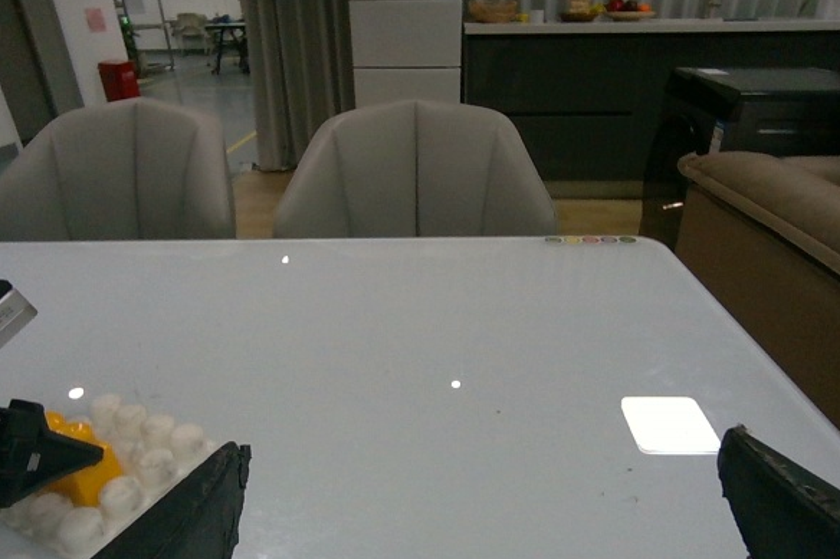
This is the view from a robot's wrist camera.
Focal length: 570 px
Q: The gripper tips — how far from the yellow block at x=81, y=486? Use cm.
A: It's 38.0 centimeters.
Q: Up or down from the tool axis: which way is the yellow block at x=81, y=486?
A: Go down.
